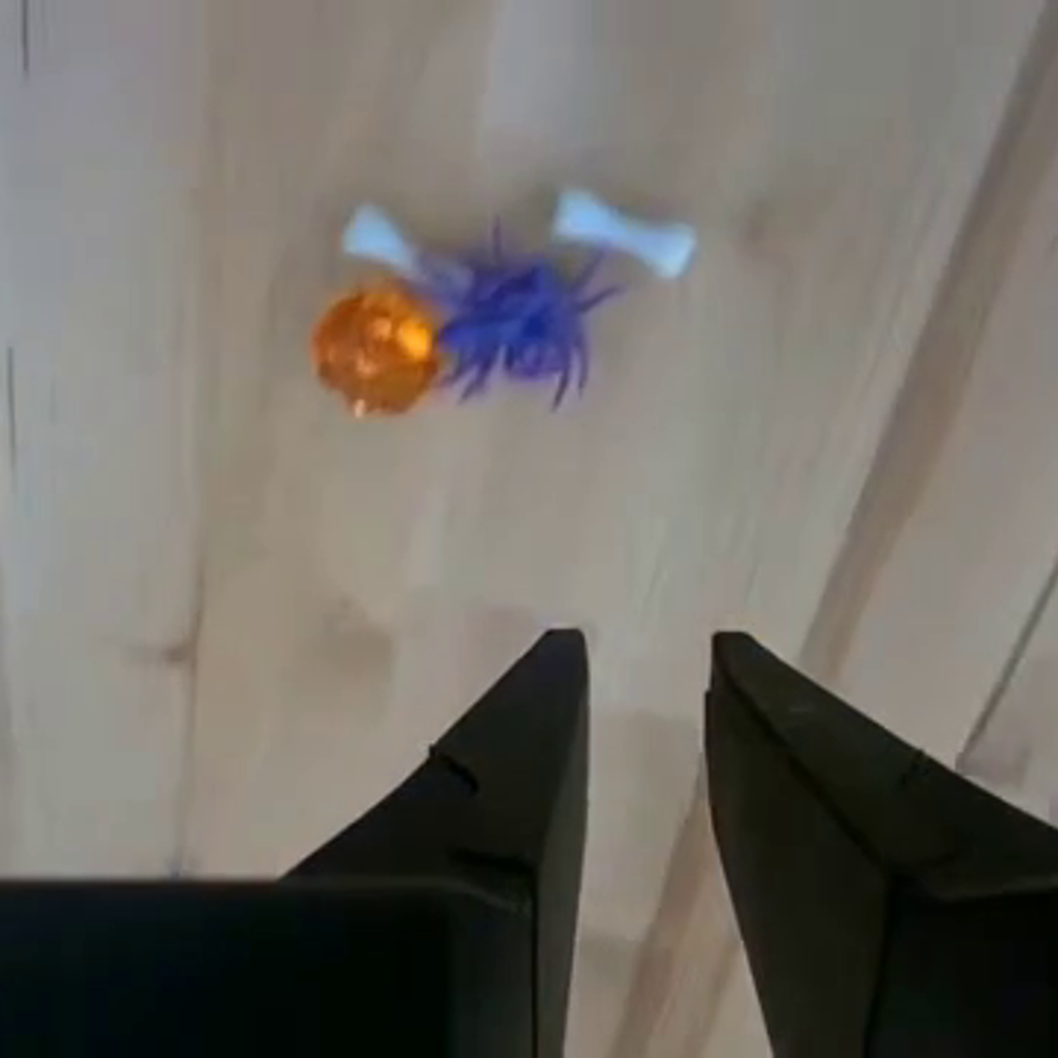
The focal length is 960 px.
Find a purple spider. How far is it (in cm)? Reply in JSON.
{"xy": [504, 295], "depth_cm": 17.5}
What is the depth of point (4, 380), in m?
0.190
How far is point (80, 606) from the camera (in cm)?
21.3
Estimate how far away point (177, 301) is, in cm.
18.0
